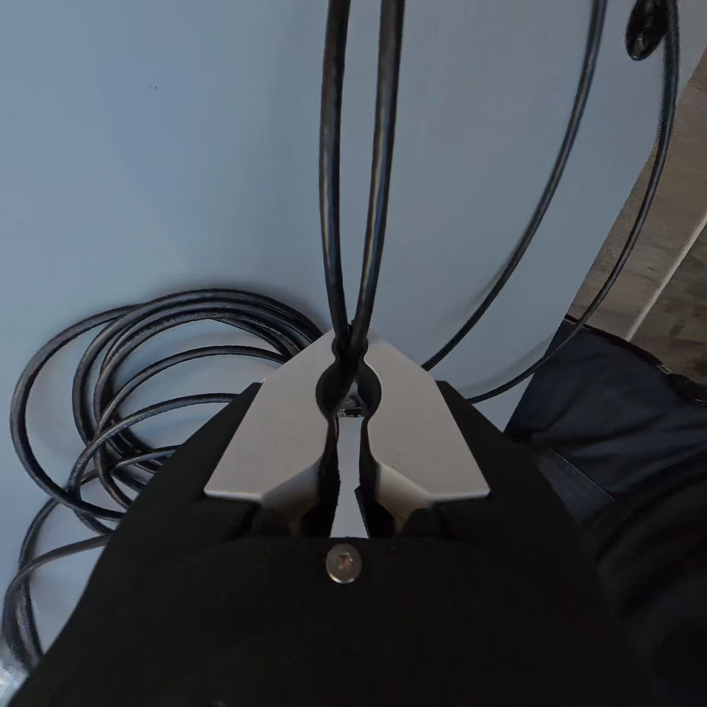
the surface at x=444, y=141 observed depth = 18.3 cm
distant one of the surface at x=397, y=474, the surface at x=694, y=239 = The surface at x=694, y=239
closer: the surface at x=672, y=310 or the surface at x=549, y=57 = The surface at x=549, y=57
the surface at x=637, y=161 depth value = 23.4 cm
